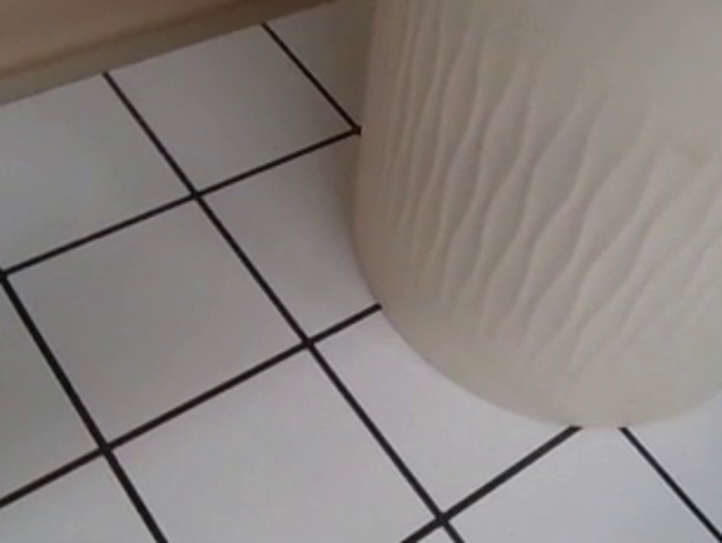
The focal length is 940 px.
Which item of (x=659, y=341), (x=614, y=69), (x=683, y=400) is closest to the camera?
(x=614, y=69)

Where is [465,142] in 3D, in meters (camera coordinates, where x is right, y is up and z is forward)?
(0.038, 0.046, 0.332)

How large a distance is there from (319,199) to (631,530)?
0.719 ft

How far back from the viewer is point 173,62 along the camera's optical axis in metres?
0.523

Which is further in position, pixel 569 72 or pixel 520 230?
pixel 520 230

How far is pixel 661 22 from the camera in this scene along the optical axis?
0.246 meters

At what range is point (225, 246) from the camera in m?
0.454

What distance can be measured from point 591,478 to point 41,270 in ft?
0.868

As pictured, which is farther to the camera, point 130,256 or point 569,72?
point 130,256

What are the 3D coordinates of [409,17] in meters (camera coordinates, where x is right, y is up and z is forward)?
(0.017, 0.088, 0.326)

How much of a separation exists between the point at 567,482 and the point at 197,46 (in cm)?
31.4

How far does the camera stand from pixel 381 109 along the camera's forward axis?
1.248ft

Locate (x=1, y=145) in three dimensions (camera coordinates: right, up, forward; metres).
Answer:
(-0.178, 0.062, 0.470)

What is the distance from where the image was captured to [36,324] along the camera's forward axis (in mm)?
413

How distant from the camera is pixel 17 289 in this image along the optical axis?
1.387ft

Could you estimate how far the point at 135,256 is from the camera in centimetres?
44.3

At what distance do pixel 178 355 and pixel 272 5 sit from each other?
0.253 m

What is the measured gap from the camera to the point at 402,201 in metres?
0.391

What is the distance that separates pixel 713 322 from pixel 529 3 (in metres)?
0.140

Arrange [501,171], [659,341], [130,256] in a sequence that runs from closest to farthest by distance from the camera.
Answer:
[501,171] → [659,341] → [130,256]

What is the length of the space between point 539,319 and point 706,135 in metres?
0.119

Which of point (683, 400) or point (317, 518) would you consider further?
point (683, 400)

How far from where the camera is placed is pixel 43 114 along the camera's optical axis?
48.6 cm
